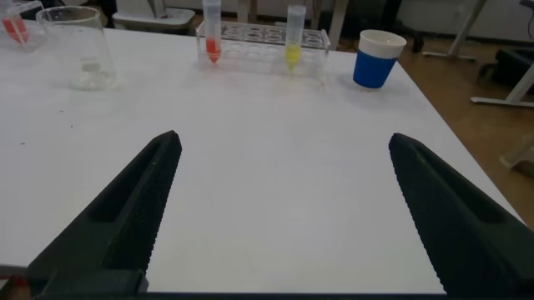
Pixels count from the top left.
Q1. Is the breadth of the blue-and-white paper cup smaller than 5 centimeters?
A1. no

